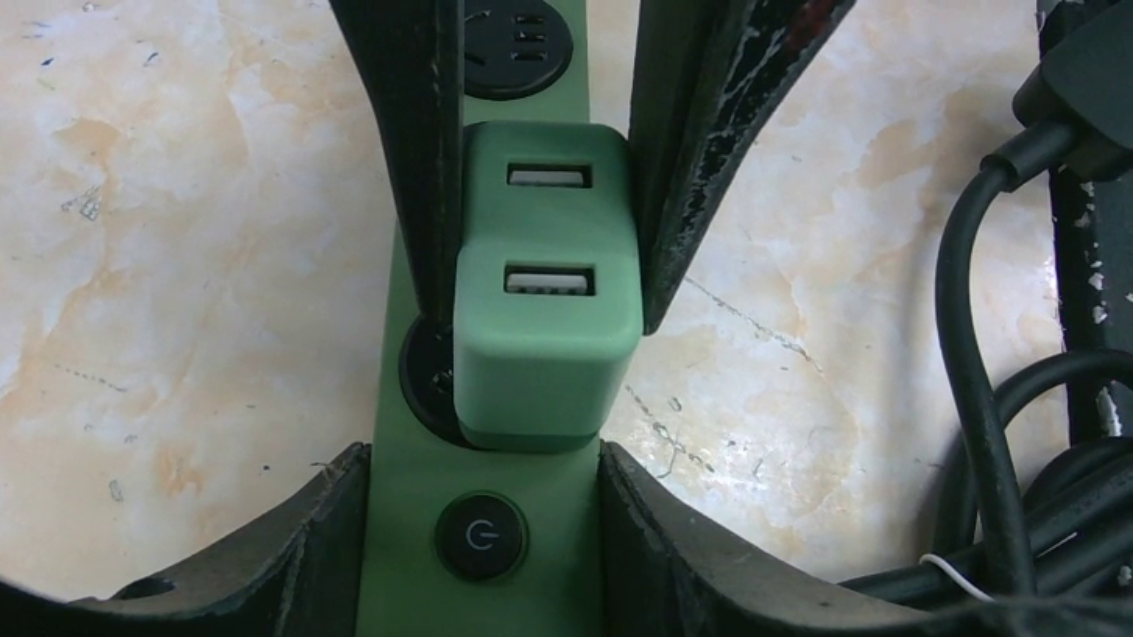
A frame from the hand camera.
Could you estimate how far the round power button is from the camera? In mm, please. Answer: 123
What would you say the width of the round power button is? In mm, please. Answer: 16
